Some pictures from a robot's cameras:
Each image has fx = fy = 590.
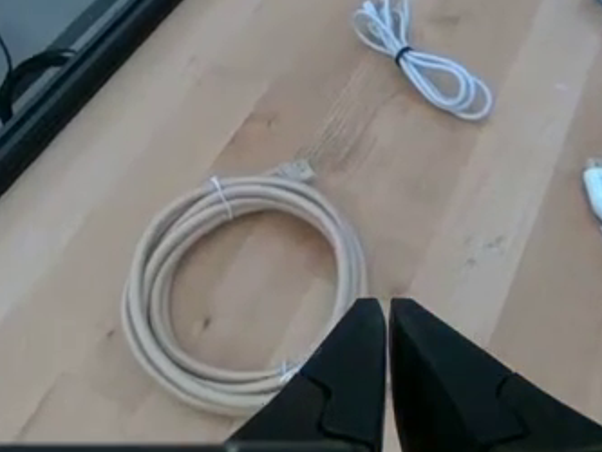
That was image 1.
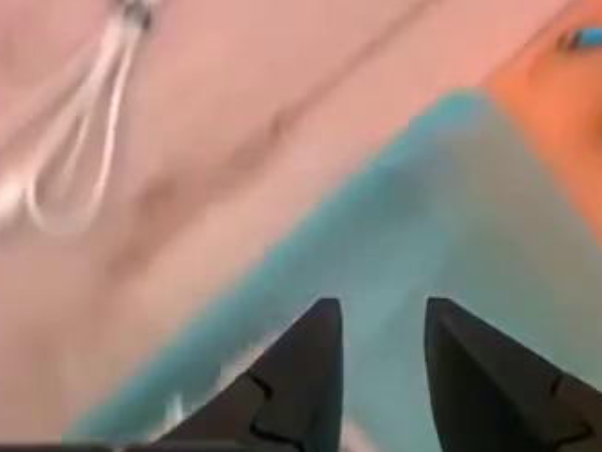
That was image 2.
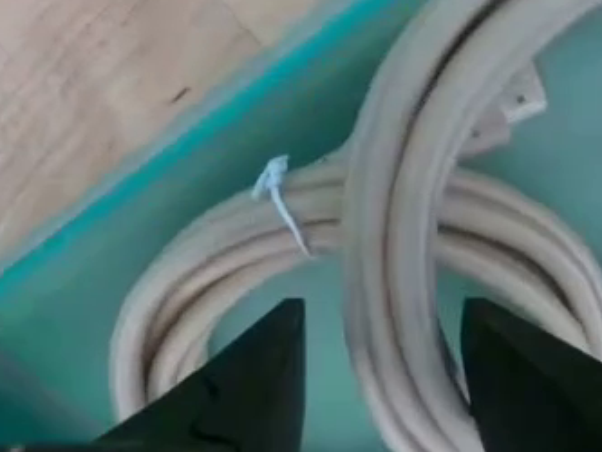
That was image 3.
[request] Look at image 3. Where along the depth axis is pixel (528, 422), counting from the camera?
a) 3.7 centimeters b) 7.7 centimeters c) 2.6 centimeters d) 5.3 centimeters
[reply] b)
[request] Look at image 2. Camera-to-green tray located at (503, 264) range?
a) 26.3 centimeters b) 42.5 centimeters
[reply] a)
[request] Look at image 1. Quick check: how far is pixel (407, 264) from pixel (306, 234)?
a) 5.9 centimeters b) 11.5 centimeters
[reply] a)
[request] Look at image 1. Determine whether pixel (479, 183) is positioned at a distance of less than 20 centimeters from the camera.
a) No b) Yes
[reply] a)
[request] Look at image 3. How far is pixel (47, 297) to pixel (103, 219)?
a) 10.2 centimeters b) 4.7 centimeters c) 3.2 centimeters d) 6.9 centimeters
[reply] c)
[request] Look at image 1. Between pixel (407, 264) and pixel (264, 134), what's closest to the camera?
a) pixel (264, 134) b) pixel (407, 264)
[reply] b)
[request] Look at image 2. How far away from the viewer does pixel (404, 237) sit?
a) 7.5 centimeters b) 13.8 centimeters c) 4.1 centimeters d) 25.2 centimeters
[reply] d)
